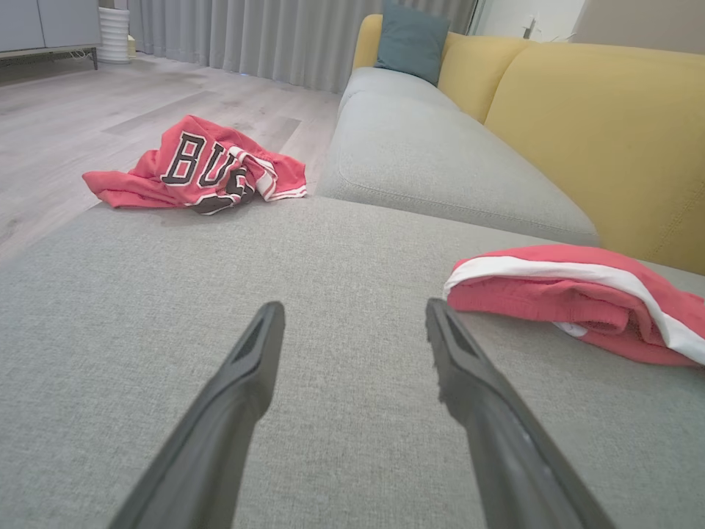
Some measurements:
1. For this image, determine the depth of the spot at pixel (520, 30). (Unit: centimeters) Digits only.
212.1
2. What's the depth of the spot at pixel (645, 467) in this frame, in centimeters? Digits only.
20.8
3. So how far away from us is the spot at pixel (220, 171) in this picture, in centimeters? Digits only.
36.7
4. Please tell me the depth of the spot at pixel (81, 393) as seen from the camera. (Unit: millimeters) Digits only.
189
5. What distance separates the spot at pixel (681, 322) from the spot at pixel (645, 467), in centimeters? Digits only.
13.0
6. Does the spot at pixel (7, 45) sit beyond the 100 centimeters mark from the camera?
Yes
